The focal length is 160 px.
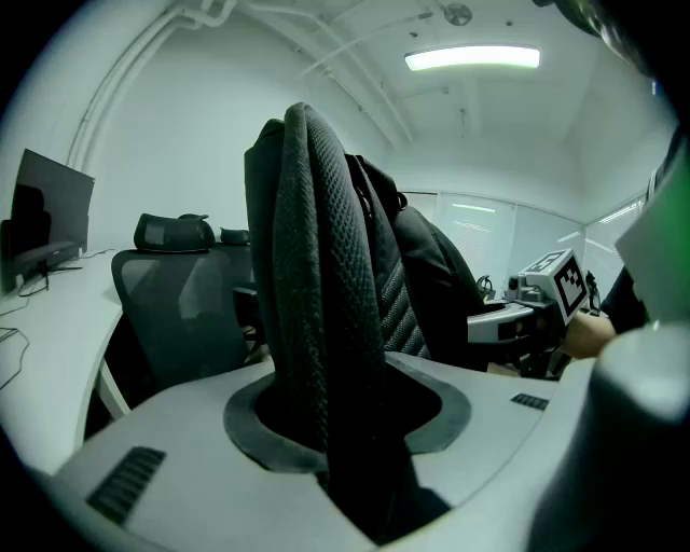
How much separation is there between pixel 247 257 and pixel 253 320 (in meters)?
0.839

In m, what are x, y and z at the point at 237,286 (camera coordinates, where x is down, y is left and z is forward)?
(0.097, 1.102, 1.476)

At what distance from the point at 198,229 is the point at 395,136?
398.6 centimetres

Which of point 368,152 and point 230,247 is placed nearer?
point 230,247

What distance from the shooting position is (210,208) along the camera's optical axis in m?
1.279

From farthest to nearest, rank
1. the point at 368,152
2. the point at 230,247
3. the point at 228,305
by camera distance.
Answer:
the point at 368,152
the point at 230,247
the point at 228,305

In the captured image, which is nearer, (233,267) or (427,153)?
(233,267)

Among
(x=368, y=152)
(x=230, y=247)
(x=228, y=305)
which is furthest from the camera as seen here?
(x=368, y=152)

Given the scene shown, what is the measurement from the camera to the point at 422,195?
3047mm

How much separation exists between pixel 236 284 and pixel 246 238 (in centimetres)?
51.7

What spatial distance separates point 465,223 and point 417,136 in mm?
2348

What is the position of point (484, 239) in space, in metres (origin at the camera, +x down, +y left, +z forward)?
(-0.687, -2.570, 2.458)

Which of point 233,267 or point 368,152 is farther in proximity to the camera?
point 368,152

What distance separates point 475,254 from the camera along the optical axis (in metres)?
2.550

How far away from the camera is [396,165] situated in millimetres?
3246

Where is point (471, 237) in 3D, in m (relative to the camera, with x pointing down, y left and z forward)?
(-0.736, -2.355, 2.579)

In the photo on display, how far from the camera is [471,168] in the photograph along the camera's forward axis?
7.948ft

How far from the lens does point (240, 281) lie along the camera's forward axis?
1520 millimetres

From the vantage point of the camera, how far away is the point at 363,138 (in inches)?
103.83

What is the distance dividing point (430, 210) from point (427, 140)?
1.736 meters

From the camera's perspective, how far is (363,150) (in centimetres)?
274.4

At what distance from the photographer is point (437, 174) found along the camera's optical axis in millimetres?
2796

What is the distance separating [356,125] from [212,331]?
365.0 centimetres
